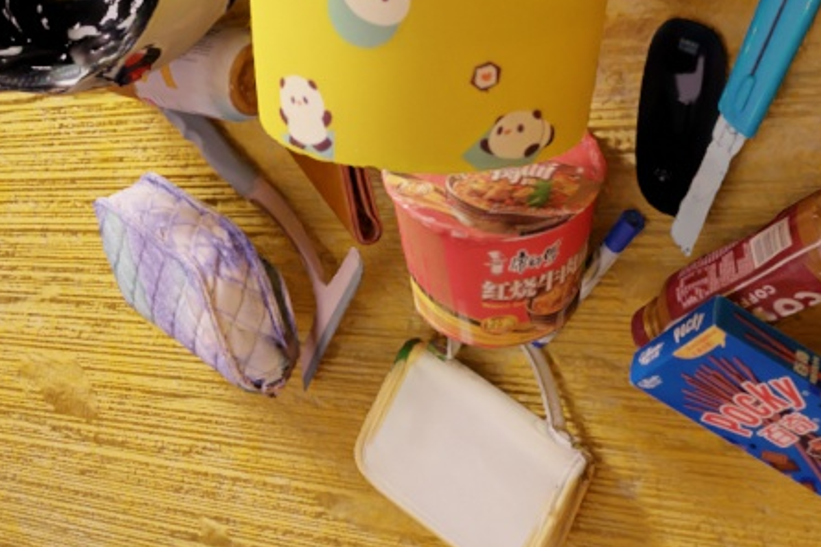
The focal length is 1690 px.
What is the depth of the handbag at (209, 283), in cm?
131.5
